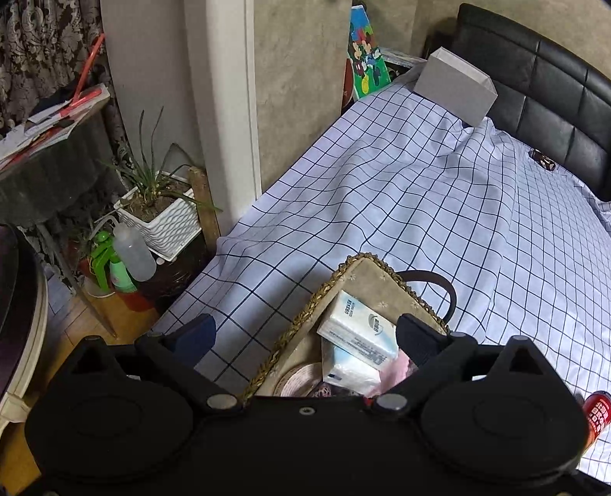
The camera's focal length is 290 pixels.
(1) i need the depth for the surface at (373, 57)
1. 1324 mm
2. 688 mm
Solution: 2
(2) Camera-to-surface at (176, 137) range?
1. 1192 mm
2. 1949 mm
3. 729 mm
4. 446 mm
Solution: 4
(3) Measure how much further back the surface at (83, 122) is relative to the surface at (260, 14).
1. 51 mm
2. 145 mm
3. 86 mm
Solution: 3
